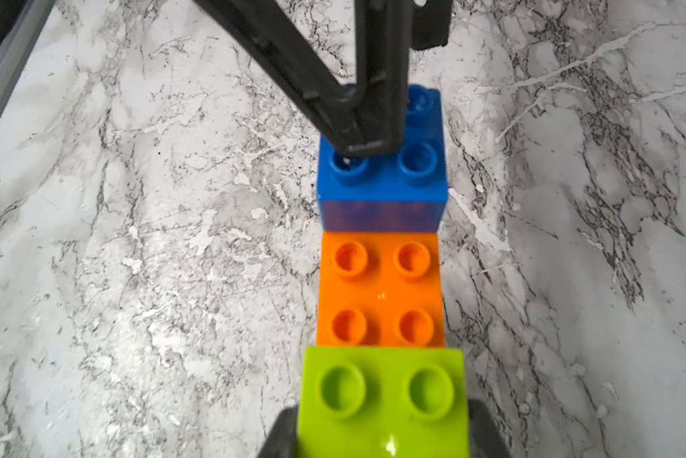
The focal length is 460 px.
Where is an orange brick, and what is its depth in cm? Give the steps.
Position in the image: (381, 288)
Edges: (319, 288), (440, 290)
Apparent size = √((440 - 319)² + (290 - 288)²) = 121 px
Physical size ≈ 3.0 cm
Distance from the camera = focal length · physical size / apparent size = 460 · 3.0 / 121 = 11.4 cm
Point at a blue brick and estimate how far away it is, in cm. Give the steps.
Position in the image: (381, 195)
Edges: (318, 158), (444, 158)
Apparent size = 444 - 318 = 126 px
Physical size ≈ 3.1 cm
Distance from the camera = focal length · physical size / apparent size = 460 · 3.1 / 126 = 11.3 cm
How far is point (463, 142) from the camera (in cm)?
29.2
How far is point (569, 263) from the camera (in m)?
0.253
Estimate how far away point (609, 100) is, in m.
0.309
